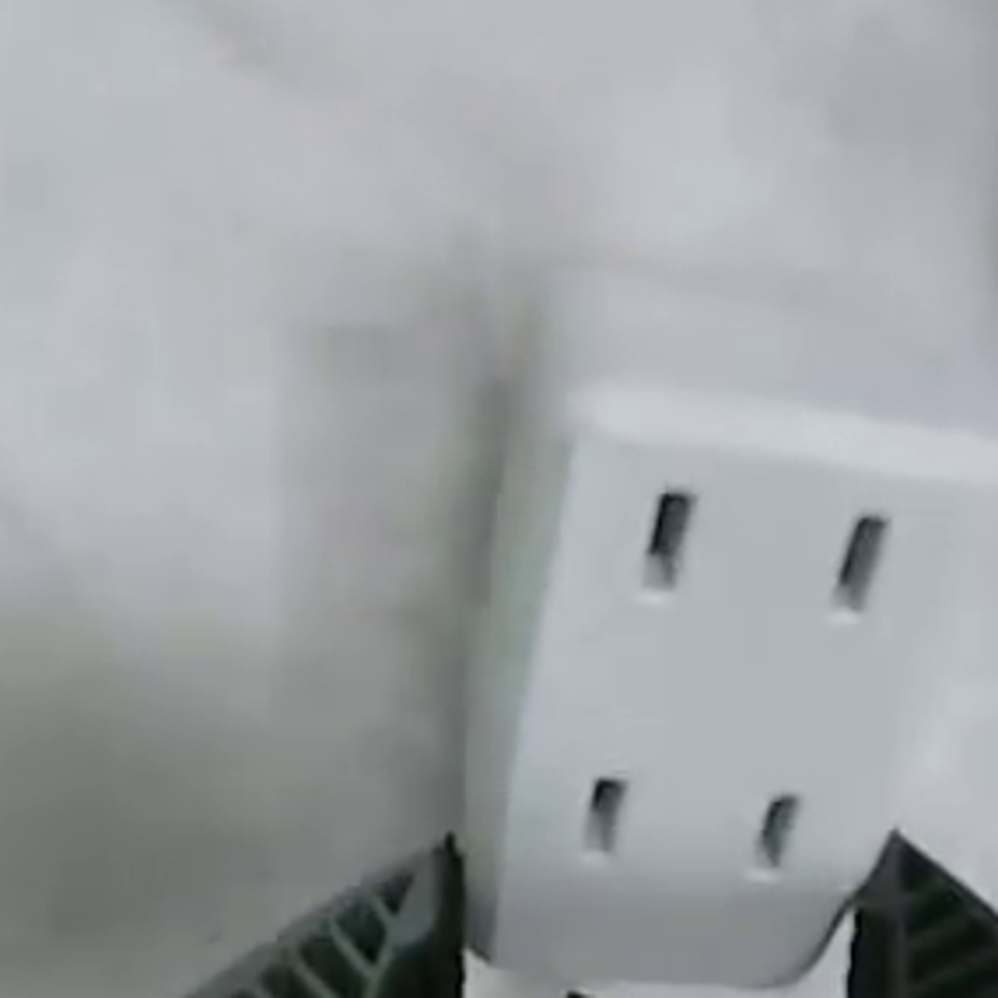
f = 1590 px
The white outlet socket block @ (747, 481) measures 3 centimeters across.
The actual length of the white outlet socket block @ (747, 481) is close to 5 centimeters.
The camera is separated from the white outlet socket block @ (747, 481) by 10 centimeters.
